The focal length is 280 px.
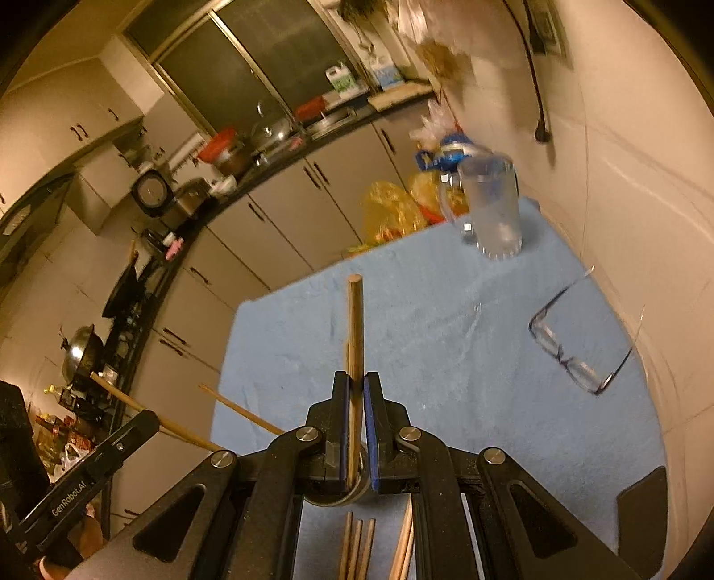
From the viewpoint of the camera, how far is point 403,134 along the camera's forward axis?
1.078 meters

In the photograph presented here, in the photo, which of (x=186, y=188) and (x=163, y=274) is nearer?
(x=163, y=274)

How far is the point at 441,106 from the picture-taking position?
839 mm

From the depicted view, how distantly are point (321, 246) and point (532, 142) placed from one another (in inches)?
50.40

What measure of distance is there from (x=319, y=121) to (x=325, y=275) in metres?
1.296

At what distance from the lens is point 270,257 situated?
1.619m

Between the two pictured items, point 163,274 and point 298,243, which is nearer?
point 163,274

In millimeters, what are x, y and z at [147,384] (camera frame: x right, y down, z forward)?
(-779, 289, 805)

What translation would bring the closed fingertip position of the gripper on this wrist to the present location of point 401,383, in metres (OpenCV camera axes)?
(0.064, 0.061, 0.216)

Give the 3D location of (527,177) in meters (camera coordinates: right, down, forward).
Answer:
(0.483, -0.361, 0.577)

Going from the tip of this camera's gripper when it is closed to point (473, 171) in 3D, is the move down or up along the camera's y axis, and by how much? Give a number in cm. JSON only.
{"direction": "up", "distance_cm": 21.9}

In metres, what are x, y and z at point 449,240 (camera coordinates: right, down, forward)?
(0.172, -0.119, 0.451)

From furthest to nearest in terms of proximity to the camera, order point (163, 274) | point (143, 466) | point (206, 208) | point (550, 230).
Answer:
point (206, 208) > point (163, 274) > point (143, 466) > point (550, 230)

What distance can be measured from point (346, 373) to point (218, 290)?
1.438 meters

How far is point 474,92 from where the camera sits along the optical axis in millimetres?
572

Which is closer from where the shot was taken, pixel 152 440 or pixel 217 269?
pixel 152 440

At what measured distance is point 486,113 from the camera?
1.957 ft

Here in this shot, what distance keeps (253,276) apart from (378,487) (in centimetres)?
177.4

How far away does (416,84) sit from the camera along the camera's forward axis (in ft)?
3.314

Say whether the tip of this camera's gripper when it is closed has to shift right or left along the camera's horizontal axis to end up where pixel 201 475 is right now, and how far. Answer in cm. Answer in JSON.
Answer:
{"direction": "left", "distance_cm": 4.2}

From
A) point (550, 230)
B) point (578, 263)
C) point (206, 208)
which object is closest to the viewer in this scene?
point (578, 263)

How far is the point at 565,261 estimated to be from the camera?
0.315 m

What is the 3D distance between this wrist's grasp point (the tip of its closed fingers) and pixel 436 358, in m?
0.241

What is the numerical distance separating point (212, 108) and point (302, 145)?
91.7 centimetres

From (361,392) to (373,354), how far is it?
275mm

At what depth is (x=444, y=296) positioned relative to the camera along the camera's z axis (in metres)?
0.391

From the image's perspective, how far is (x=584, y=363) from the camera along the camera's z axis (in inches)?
9.19
